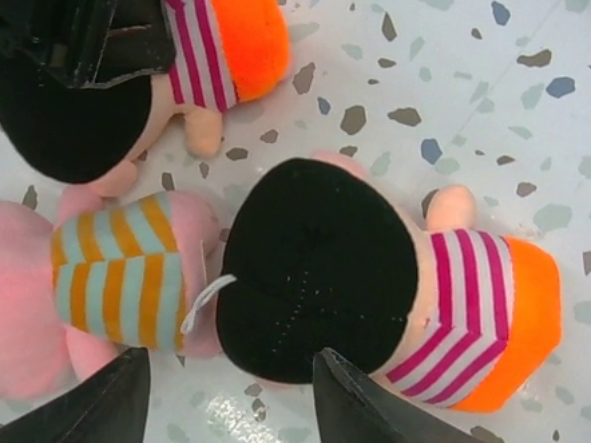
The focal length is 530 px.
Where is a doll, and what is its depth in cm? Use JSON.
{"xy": [444, 311], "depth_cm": 24.0}
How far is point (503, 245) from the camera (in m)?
0.247
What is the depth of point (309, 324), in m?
0.232
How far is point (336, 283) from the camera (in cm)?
22.5
